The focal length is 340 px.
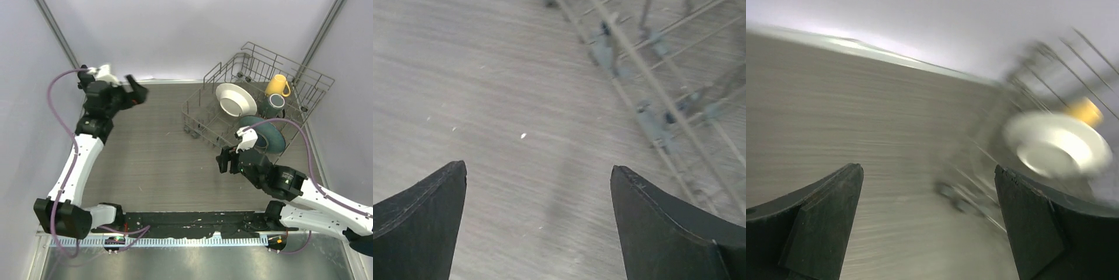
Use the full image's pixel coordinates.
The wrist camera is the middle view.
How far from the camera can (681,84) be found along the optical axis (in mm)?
351

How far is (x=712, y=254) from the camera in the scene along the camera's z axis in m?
0.064

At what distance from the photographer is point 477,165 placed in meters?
0.363

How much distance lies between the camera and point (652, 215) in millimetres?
98

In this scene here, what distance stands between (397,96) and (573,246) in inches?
10.43

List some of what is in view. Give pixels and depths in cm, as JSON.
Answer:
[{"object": "rack", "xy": [629, 48], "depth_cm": 20.2}]

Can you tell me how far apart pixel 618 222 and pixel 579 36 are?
0.922 ft

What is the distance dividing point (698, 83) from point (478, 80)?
0.773ft

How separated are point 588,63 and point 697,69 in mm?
111

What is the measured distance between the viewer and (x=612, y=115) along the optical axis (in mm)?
356

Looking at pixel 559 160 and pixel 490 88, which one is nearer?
pixel 559 160

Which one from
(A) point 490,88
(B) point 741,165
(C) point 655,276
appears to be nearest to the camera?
(C) point 655,276

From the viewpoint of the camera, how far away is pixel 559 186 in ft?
1.140

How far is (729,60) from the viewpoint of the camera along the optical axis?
0.350 metres

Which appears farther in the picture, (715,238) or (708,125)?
(708,125)

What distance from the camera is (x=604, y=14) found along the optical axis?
204 mm

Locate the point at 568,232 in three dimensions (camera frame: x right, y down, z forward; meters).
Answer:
(0.008, 0.091, 0.337)

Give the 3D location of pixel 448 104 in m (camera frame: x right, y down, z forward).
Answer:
(-0.127, -0.040, 0.383)
